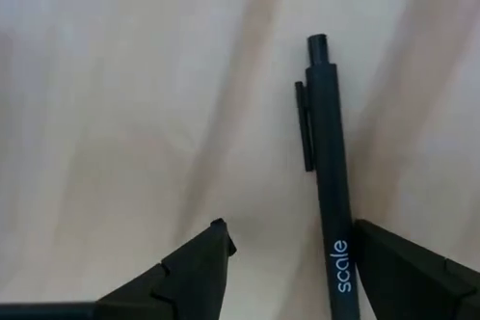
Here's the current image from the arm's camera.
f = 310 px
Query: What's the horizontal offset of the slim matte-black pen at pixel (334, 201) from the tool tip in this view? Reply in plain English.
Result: Probably 0.6 inches right.
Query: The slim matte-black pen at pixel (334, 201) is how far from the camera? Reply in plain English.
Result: The depth is 4.0 inches.
